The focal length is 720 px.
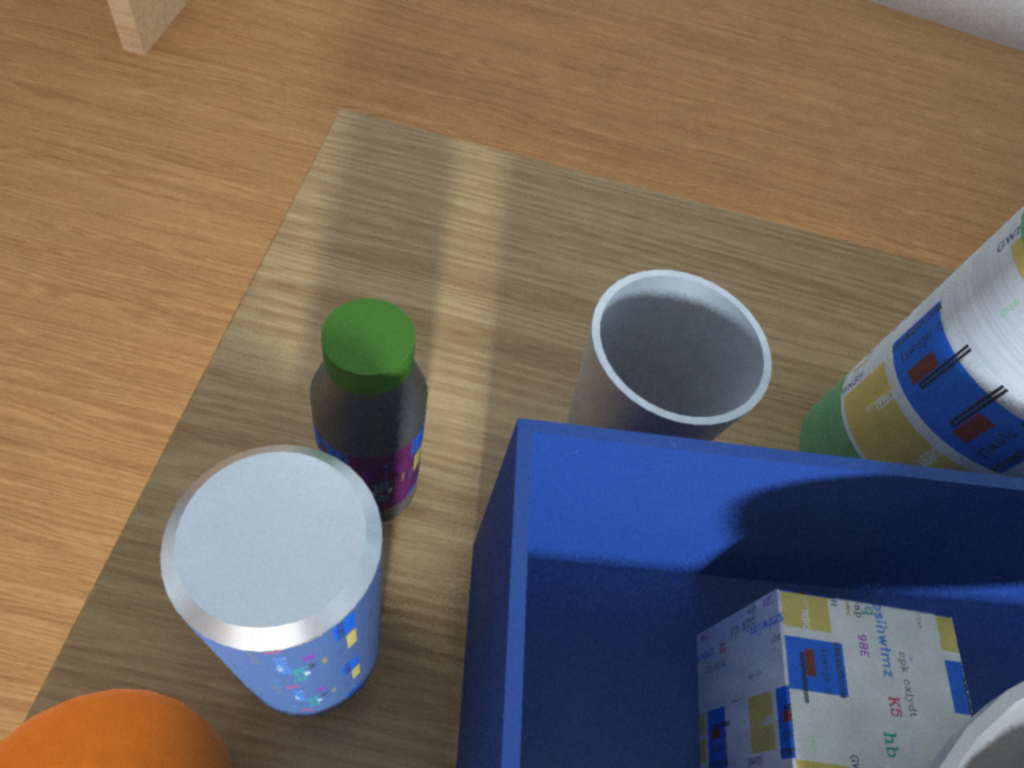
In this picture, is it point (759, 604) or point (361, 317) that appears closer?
point (361, 317)

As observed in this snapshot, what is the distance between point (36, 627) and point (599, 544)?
99.2 centimetres

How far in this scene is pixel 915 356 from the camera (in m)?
0.30

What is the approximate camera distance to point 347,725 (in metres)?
0.28

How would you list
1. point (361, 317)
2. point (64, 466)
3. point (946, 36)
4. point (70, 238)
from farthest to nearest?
point (946, 36) > point (70, 238) > point (64, 466) > point (361, 317)

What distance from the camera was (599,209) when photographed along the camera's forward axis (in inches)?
17.55

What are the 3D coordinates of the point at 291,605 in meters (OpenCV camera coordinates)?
(-0.052, 0.052, 0.169)

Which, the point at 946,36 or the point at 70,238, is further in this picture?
the point at 946,36

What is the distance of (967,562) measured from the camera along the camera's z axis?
29.9cm

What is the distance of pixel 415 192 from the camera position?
16.86 inches

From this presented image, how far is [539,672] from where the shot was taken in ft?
0.97

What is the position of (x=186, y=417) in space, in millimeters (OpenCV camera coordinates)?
(-150, 15, 331)

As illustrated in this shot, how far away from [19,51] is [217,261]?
2.377ft

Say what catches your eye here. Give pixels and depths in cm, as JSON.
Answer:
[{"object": "bottle", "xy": [371, 399], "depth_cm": 23.8}, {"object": "cup", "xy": [670, 358], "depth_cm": 32.0}]

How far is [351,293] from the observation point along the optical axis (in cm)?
38.3

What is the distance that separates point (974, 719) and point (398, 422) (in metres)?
0.18

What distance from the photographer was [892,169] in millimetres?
1809

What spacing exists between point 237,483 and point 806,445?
0.958 feet
